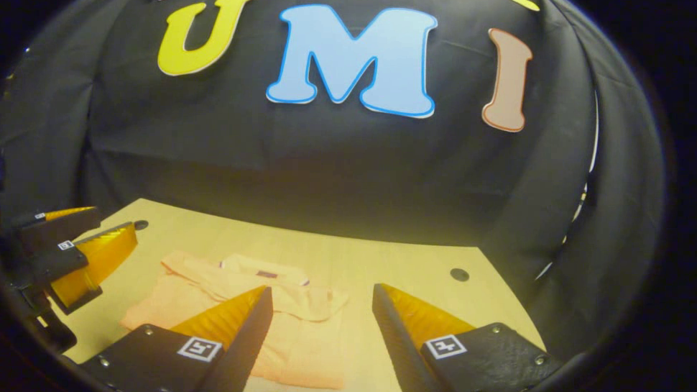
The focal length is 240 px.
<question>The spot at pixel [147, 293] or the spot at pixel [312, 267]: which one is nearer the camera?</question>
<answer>The spot at pixel [147, 293]</answer>
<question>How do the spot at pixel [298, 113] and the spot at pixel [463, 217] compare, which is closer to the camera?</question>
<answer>The spot at pixel [298, 113]</answer>
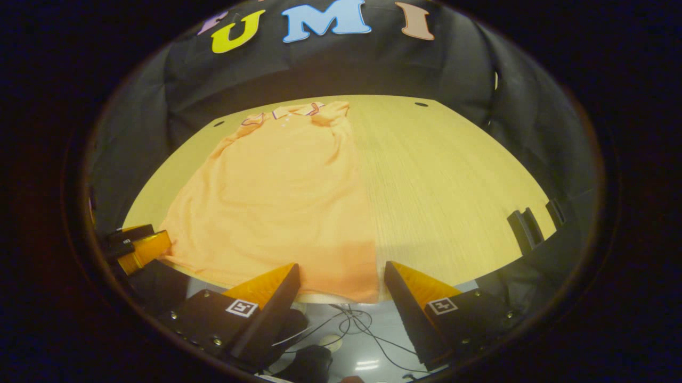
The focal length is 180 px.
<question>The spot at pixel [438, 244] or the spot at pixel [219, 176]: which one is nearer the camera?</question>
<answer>The spot at pixel [438, 244]</answer>
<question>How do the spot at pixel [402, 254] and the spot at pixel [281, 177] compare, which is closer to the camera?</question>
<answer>The spot at pixel [402, 254]</answer>
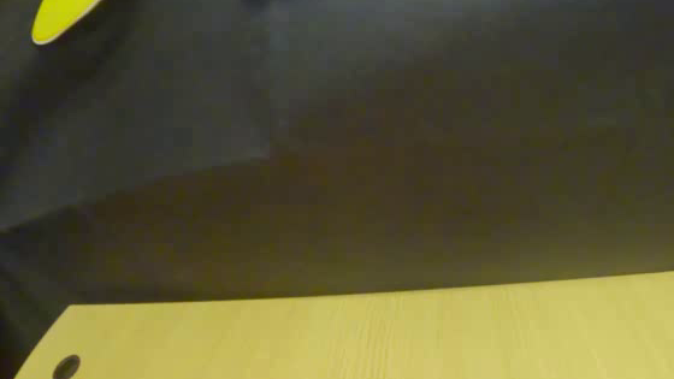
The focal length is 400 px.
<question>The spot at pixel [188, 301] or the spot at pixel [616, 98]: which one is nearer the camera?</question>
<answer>The spot at pixel [616, 98]</answer>
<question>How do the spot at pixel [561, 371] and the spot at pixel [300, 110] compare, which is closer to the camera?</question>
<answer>The spot at pixel [561, 371]</answer>
